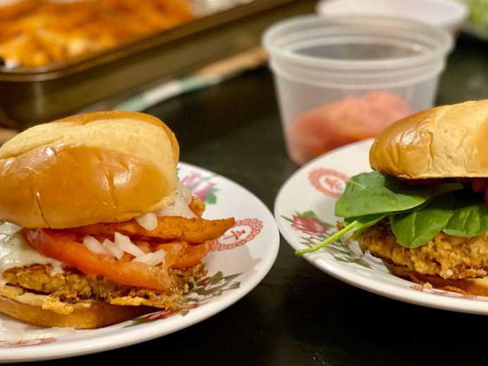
**Question:** Depth of the clear plastic container near [350, 77] minus depth of the top bun near [478, 143]? In mm, please.
**Answer:** roughly 197 mm

**Question:** How far is the quinoa burger near [480, 201] from me, looking through this camera? In mm, please.
**Answer:** roughly 603 mm

**Question:** What's the depth to the spot at [373, 86]? In mm, please.
**Answer:** roughly 788 mm

**Question:** So how far is the top bun near [478, 143] from the clear plastic container near [350, 77]? In mm, please.
**Answer:** roughly 208 mm

**Question:** Along the viewing direction, how far away is the spot at [136, 333]? In mm, please.
**Answer:** roughly 531 mm

**Question:** Guess how far the spot at [148, 271] is from the lens. In mm, please.
**Answer:** roughly 566 mm

**Question:** Looking at this photo, what's the depth of the spot at [404, 239]? In mm, please.
**Answer:** roughly 597 mm

